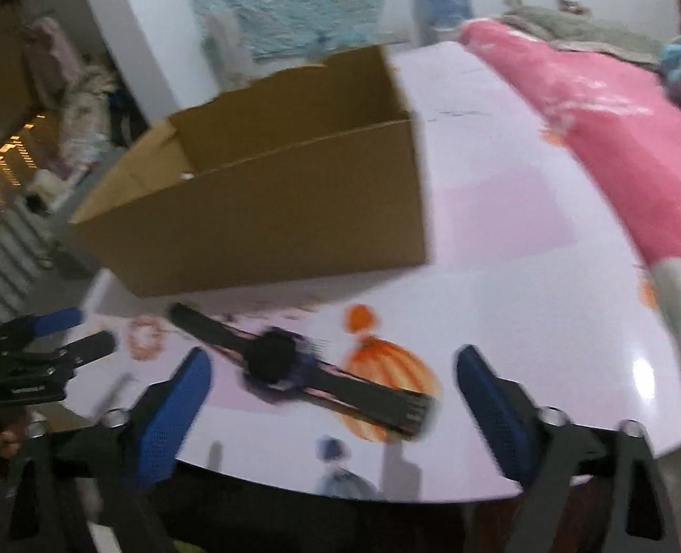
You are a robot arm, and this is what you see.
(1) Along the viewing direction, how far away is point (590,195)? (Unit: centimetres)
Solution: 20.6
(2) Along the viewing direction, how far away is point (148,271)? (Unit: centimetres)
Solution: 25.3
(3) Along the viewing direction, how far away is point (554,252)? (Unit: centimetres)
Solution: 19.2
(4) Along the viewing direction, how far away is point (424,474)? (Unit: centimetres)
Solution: 14.2
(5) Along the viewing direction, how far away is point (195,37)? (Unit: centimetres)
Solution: 143.2
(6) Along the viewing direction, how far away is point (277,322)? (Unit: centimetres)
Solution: 23.1
